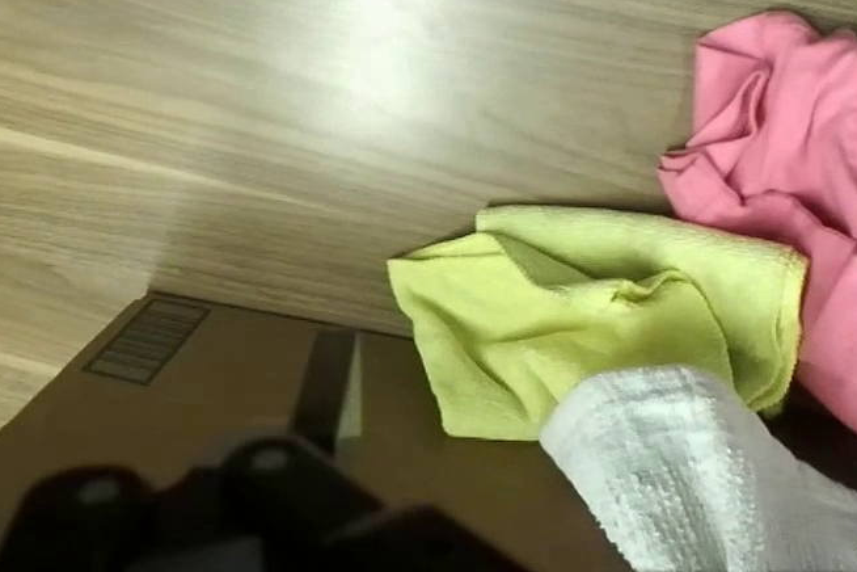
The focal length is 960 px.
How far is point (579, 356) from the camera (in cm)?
46.1
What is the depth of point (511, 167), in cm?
48.5
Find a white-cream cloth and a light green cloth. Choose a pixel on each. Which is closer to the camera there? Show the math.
White-cream cloth: pixel (710, 505), depth ≈ 36.1 cm
Light green cloth: pixel (575, 293), depth ≈ 43.4 cm
Compare the depths: 36.1 < 43.4
Closer to the camera: white-cream cloth
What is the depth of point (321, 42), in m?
0.481
